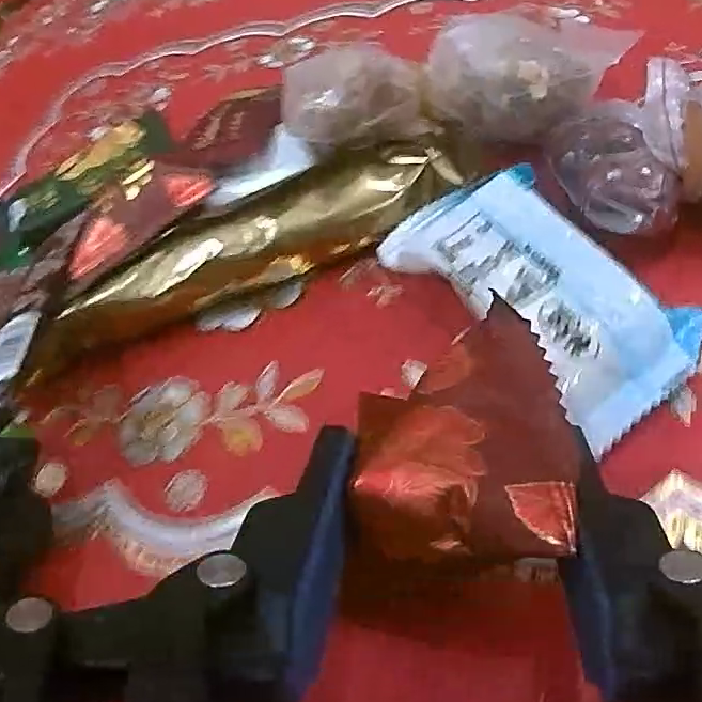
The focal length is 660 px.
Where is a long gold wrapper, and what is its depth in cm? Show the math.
Location: (348, 202)
Opposite edges: (220, 212), (254, 291)
Size in the image = √((254 − 220)² + (291 − 212)²) = 86 px
Real size ≈ 2.6 cm
Depth = focal length × real size ÷ size in the image = 660 × 2.6 ÷ 86 = 20.0 cm
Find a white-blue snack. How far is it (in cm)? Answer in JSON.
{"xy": [621, 352], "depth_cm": 13.9}
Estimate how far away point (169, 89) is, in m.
0.309
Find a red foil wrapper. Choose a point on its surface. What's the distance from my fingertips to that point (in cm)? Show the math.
Where the fingertips would meet: pixel (450, 456), depth ≈ 12.9 cm
Red foil wrapper: pixel (467, 467), depth ≈ 9.8 cm
Ahead = object depth − fingertip depth = 9.8 − 12.9 = -3.1 cm
Right of the fingertips ≈ 0.2 cm
Down from the fingertips ≈ -0.7 cm
Total distance = √(ahead² + right² + down²) = √((-3.1)² + 0.2² + (-0.7)²) = 3.2 cm
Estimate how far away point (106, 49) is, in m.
0.374
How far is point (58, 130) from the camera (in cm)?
31.4
